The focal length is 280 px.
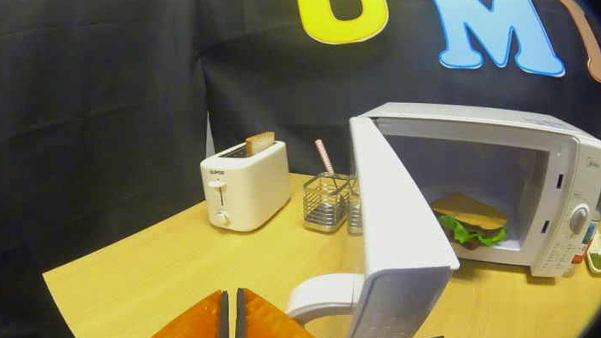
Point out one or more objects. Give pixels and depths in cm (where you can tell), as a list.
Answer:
- table (159, 274): 40.5 cm
- toaster (243, 186): 52.1 cm
- microwave (534, 188)

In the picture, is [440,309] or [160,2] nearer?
[440,309]

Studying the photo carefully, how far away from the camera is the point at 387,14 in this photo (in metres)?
0.629

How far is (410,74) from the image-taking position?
0.664 metres

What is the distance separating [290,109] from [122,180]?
62.8cm

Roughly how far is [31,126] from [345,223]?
0.899m

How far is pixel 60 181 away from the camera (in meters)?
0.613

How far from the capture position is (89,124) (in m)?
0.677

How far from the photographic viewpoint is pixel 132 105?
0.790 m

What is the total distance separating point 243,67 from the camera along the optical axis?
92.9 centimetres

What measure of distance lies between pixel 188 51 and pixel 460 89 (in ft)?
3.099

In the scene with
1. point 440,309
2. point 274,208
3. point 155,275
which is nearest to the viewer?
point 440,309

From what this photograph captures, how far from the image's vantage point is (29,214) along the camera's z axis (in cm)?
52.5

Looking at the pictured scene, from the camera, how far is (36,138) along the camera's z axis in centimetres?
53.4

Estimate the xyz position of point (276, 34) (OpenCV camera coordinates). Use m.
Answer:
(-0.055, -0.511, 0.826)

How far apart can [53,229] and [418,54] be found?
121.2 centimetres

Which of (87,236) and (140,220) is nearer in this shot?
(87,236)

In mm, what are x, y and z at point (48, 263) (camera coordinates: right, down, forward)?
(-786, 351, 570)
